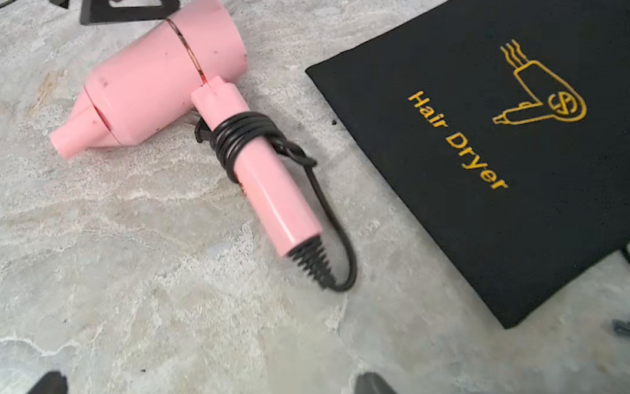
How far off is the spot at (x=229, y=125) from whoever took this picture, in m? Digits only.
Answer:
0.27
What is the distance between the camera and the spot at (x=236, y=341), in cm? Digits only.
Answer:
25
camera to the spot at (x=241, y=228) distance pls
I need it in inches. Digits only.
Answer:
11
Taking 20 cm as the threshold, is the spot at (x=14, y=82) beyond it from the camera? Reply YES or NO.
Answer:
YES
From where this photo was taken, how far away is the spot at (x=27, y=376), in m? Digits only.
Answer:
0.23
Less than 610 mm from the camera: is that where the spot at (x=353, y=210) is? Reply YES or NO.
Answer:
YES
